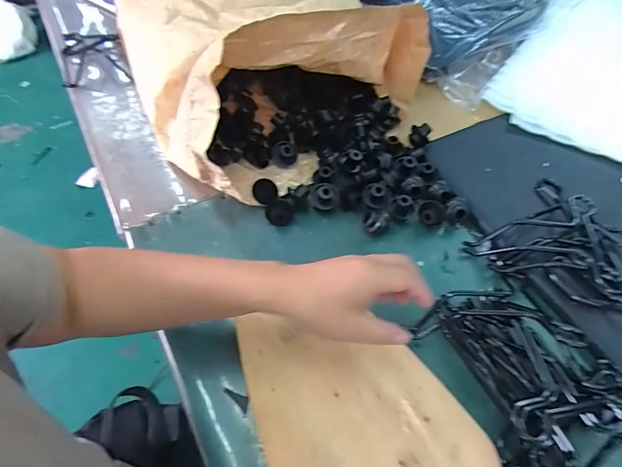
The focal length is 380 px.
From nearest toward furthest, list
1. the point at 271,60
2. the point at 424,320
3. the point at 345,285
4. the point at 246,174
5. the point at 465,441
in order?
the point at 345,285
the point at 465,441
the point at 424,320
the point at 271,60
the point at 246,174

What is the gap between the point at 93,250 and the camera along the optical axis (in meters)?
0.383

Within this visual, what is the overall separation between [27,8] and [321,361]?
2.371m

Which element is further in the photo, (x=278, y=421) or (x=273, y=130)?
(x=273, y=130)

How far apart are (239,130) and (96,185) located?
1266 mm

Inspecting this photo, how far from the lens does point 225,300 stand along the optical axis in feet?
1.165

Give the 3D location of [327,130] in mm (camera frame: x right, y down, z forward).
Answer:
(29, -169, 628)

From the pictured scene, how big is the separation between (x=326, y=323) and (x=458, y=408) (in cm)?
20.3

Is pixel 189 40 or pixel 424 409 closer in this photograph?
pixel 424 409

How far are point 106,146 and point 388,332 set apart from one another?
57.0cm

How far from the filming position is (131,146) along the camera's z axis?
2.161ft

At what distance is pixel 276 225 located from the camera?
55.5cm

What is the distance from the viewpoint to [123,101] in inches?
28.47

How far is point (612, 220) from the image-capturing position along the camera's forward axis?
0.535m

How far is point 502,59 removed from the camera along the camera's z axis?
763 millimetres

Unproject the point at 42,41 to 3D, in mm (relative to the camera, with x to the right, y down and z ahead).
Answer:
(-1286, -922, 1921)

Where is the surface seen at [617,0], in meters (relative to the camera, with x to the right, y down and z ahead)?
(0.681, -0.517, 0.802)

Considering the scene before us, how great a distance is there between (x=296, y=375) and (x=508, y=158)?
1.590 feet

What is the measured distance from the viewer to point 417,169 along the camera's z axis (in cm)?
58.8

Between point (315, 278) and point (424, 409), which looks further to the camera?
point (424, 409)

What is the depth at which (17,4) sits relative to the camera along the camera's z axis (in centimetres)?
191.5

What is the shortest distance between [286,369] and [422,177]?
0.351 m

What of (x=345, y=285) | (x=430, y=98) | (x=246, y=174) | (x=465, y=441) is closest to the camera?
(x=345, y=285)
